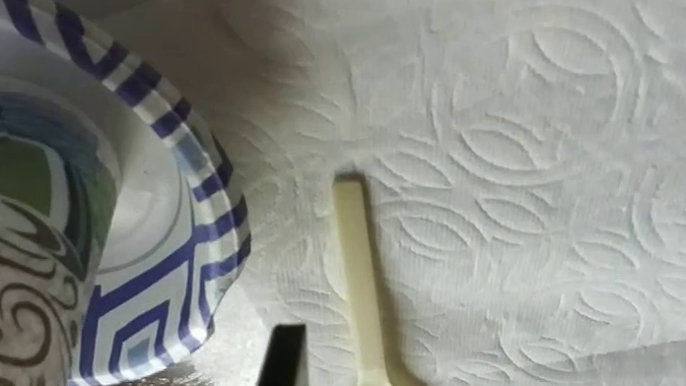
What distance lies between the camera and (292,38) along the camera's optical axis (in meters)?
0.202

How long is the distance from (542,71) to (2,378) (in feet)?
0.504

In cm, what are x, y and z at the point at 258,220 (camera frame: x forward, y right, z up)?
(23.9, -2.8, -0.9)

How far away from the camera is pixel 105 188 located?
0.709 feet

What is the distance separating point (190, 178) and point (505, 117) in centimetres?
9.1

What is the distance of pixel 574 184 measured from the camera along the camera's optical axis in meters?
0.223

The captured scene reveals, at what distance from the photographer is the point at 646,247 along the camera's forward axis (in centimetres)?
23.6

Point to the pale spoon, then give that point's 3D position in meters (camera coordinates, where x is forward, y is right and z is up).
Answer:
(361, 316), at (0.256, 0.007, -0.044)

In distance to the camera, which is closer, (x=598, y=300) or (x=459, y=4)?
(x=459, y=4)

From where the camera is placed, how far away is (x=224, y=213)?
196 millimetres

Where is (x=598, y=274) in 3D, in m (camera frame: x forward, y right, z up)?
(0.245, 0.088, -0.028)

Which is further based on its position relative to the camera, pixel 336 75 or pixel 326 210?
pixel 326 210

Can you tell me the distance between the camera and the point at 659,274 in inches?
9.59

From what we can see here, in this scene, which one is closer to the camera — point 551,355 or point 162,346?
point 162,346

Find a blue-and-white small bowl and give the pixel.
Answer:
[158, 337]

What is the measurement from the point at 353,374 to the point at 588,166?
12.6 cm

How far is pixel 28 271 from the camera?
6.53 inches

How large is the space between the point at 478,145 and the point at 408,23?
44 millimetres

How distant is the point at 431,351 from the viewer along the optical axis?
27.5cm
